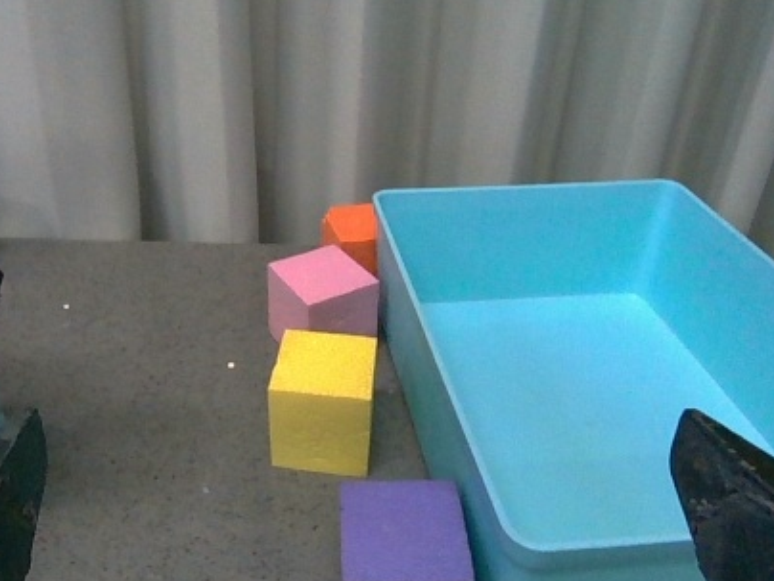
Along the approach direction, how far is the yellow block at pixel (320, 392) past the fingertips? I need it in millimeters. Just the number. 258
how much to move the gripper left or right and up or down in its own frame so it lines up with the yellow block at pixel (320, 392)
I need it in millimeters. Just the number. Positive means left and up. (-14, -210)
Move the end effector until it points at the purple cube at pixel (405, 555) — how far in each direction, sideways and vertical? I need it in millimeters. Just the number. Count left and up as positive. (-47, -214)
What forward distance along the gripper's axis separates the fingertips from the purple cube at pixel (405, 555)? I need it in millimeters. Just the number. 152
